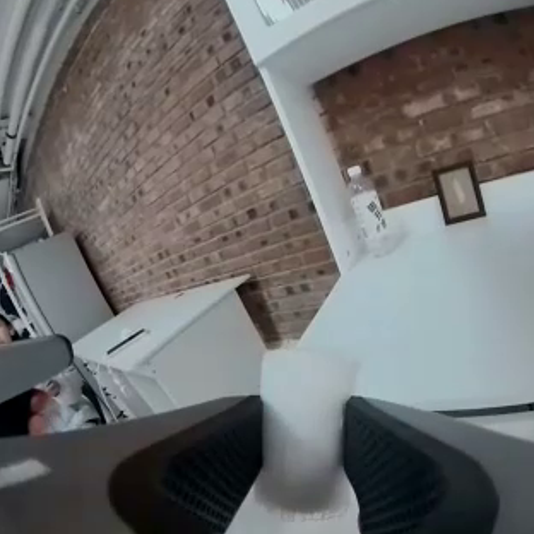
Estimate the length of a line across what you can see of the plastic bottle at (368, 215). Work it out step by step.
Actual size ≈ 21.2 cm
Opposite edges: (350, 169), (383, 252)
Apparent size = √((383 − 350)² + (252 − 169)²) = 89 px
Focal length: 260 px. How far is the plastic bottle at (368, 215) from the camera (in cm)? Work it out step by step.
Depth = focal length × actual size / apparent size = 260 × 21.2 / 89 = 61.9 cm
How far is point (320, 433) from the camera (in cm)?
9.1
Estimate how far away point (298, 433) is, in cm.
9.0
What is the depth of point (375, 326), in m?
0.36
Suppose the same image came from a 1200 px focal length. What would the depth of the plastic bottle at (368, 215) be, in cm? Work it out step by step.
Depth = focal length × actual size / apparent size = 1200 × 21.2 / 89 = 285.8 cm
